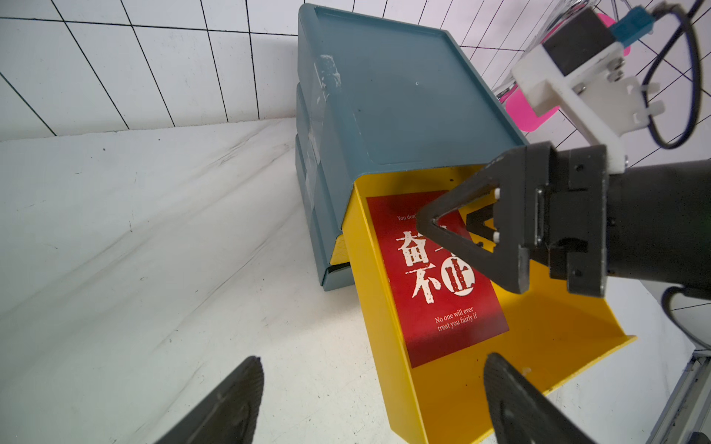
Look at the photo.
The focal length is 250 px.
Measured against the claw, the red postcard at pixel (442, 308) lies right.
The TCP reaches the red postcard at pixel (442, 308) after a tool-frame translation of 6.5 cm to the right, 6.8 cm down and 9.6 cm forward.
